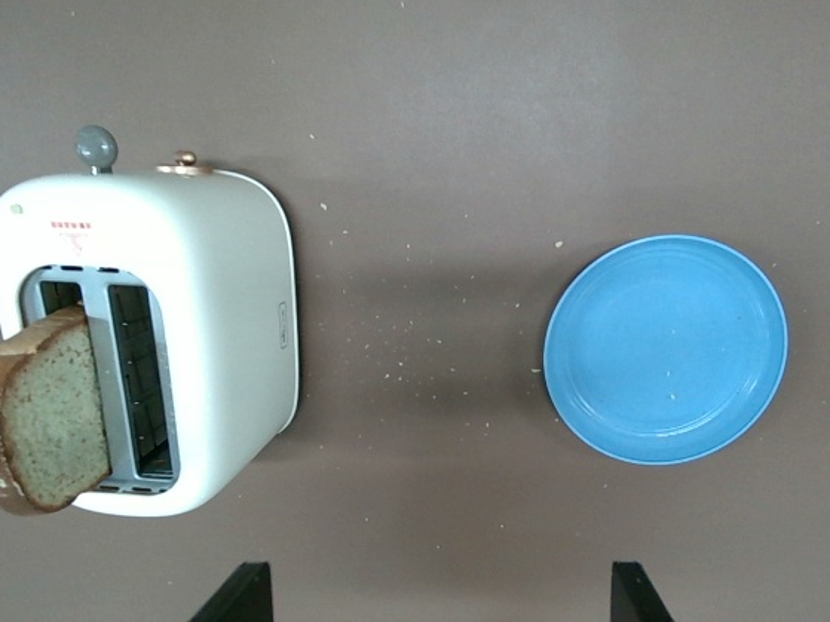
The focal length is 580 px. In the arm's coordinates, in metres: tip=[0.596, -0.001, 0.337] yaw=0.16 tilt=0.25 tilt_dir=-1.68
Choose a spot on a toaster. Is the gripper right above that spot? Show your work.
Toaster: at (193, 334)
Spot straight below the gripper: (494, 298)
Gap right in the image: about -0.174 m
Gap up in the image: about 0.017 m (measured in the arm's xy plane; from this camera angle, the point appears below the landing spot)
Image right, in the arm's axes = (cos(yaw), sin(yaw)) = (cos(0.16), sin(0.16)) = (0.987, 0.159)
Image up, in the arm's axes = (-sin(yaw), cos(yaw)) = (-0.159, 0.987)
Move = gap right * image right + gap up * image up = -0.174 * (0.987, 0.159) + 0.017 * (-0.159, 0.987) = (-0.174, -0.011) m
Goal = tip + move = (0.596, -0.001) + (-0.174, -0.011) = (0.422, -0.012) m
Distance to move = sqrt((-0.174)^2 + (-0.011)^2) = 0.174 m
Lined up (within 0.02 m)? 0.174 >= 0.02, so no
